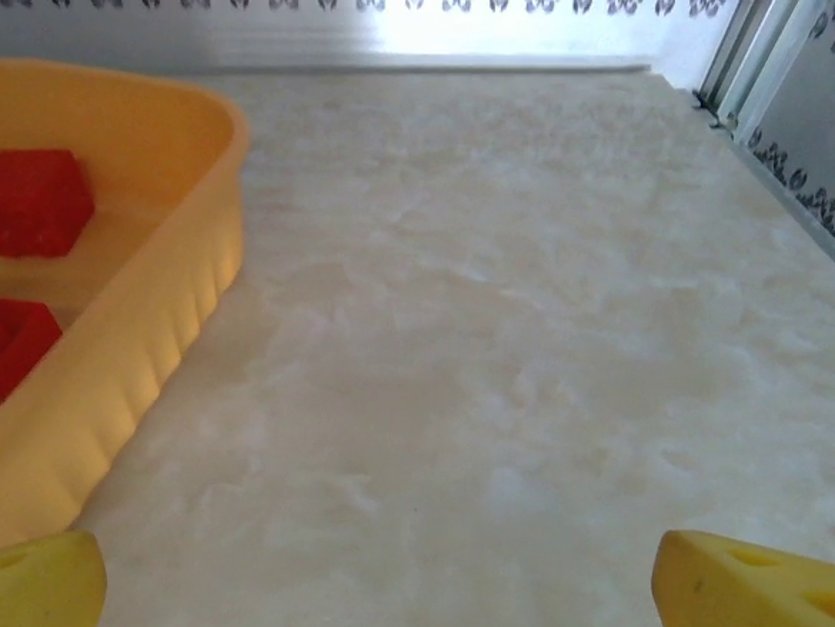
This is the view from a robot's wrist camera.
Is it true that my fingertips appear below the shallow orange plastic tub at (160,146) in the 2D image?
Yes.
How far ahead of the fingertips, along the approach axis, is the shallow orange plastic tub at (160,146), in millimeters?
194mm or so.
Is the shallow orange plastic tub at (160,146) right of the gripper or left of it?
Left.
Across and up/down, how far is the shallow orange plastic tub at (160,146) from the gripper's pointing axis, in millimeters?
It's 97mm left and 46mm up.
